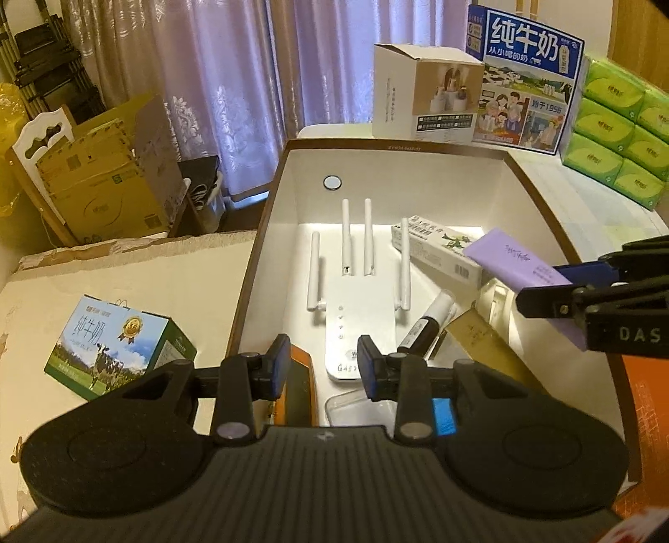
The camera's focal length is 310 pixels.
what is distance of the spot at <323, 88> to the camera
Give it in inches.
About 49 inches.

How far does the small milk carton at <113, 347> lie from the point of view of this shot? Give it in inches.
About 18 inches.

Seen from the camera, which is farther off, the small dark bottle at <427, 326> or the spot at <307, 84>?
The spot at <307, 84>.

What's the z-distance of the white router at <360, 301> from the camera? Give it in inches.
About 10 inches.

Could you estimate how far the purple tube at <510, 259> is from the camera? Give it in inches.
About 7 inches.

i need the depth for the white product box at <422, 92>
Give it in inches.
About 15 inches.

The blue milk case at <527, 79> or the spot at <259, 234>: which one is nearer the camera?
The spot at <259, 234>.

